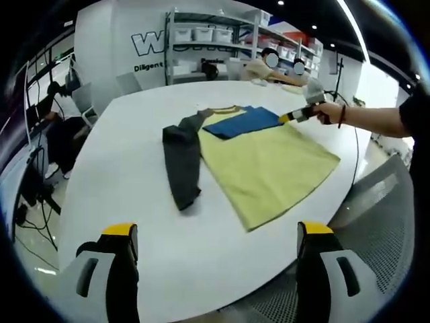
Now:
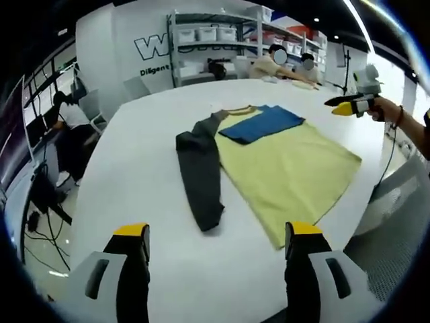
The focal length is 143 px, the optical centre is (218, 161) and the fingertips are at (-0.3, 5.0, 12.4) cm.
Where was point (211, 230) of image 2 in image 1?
[187, 209]
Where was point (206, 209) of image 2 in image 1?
[184, 192]
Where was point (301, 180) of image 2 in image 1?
[275, 173]
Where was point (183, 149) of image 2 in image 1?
[169, 141]
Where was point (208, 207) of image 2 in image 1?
[186, 191]
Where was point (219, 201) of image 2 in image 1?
[196, 185]
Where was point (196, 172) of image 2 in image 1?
[179, 161]
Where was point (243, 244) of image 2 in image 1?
[216, 224]
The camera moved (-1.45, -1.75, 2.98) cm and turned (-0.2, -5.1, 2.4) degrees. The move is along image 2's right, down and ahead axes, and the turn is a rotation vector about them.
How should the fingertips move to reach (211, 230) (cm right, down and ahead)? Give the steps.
Same point in image 1: (187, 209)
Lens distortion: too large to triangulate
Estimated depth: about 18.0 cm
Right of the camera: about -1.0 cm
Down from the camera: about 9.5 cm
From the fingertips = (right, down, depth) - fingertips = (-1.0, 9.5, 18.0) - (-0.3, 5.0, 12.4) = (-0.7, 4.5, 5.6) cm
Between the fingers? no
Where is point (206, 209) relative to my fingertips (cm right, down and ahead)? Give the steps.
Same point in image 1: (184, 192)
Lens distortion: small
Corrected for the turn = (184, 192) rotated by (0.2, 5.1, -2.4) degrees = (199, 192)
Shift in y = 192 - 209 = -17 px
Pixels from centre = 192 - 161 = 31 px
Depth = (focal length * move down - pixels from centre * move ahead) / shift = (143 * (-1.75) - 31 * 2.98) / (-17) = (-250.25 - 92.38) / (-17) = -342.63 / (-17) = 20.2 cm
Right of the camera: about -1.8 cm
Down from the camera: about 7.0 cm
From the fingertips = (right, down, depth) - fingertips = (-1.8, 7.0, 20.2) - (-0.3, 5.0, 12.4) = (-1.5, 2.0, 7.8) cm
Between the fingers? no
